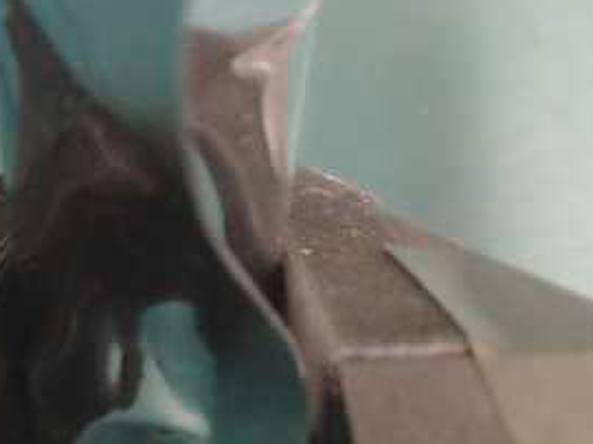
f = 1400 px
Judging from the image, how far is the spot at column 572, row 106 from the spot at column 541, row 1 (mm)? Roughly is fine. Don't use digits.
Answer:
sixteen millimetres
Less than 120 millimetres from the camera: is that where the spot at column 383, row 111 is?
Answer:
no
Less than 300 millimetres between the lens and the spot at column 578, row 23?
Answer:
yes
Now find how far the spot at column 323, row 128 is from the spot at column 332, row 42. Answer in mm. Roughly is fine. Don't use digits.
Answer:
fourteen millimetres
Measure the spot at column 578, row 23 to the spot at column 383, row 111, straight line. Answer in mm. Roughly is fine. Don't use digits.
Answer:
thirty millimetres
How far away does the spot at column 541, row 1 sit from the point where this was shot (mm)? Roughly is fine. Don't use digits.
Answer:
one hundred eighty-nine millimetres
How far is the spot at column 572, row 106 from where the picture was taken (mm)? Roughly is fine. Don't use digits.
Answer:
one hundred eighty-two millimetres
